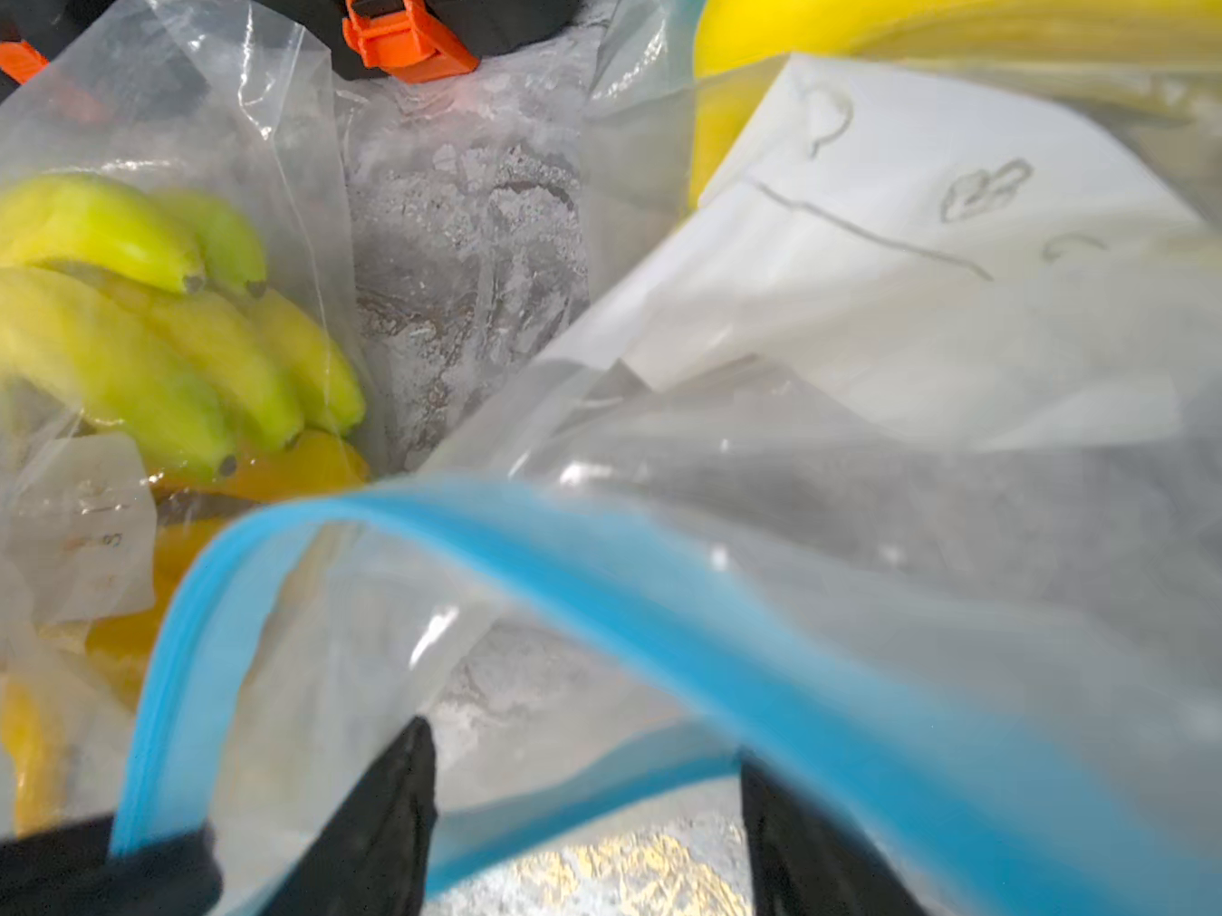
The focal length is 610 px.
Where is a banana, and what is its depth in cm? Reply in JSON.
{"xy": [59, 218], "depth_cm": 21.1}
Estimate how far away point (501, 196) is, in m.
0.256
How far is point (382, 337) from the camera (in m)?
0.261
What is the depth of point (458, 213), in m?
0.262
